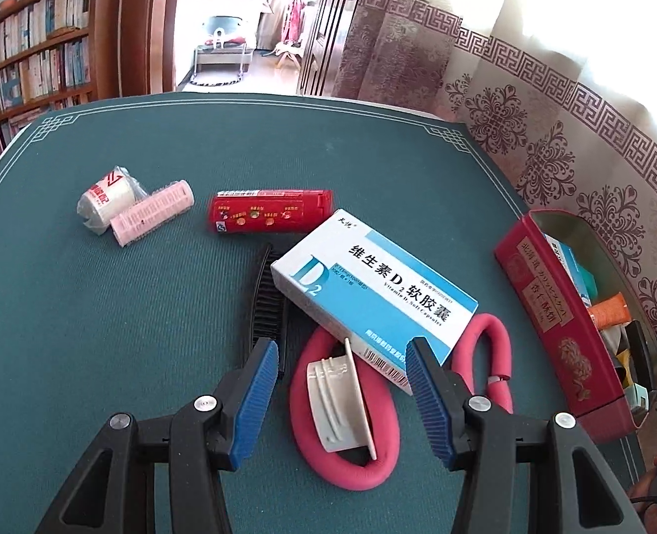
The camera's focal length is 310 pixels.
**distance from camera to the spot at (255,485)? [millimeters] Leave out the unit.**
129

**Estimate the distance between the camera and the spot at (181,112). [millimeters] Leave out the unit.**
333

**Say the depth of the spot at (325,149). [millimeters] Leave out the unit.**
335

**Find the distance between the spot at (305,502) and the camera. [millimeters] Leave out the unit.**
128

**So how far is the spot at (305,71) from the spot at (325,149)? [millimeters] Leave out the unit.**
907

